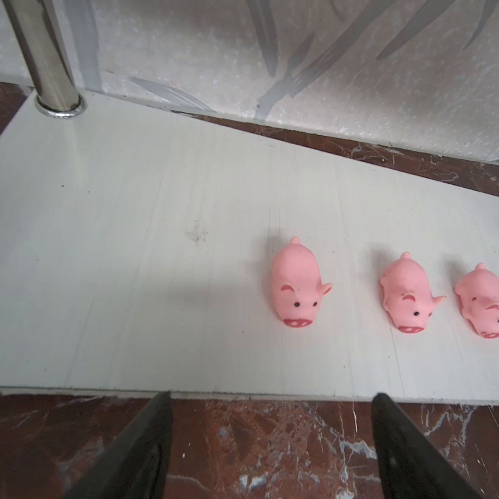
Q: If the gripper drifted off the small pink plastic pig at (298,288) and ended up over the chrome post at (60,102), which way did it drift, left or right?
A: Left
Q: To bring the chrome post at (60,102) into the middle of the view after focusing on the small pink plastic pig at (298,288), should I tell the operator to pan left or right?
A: Left
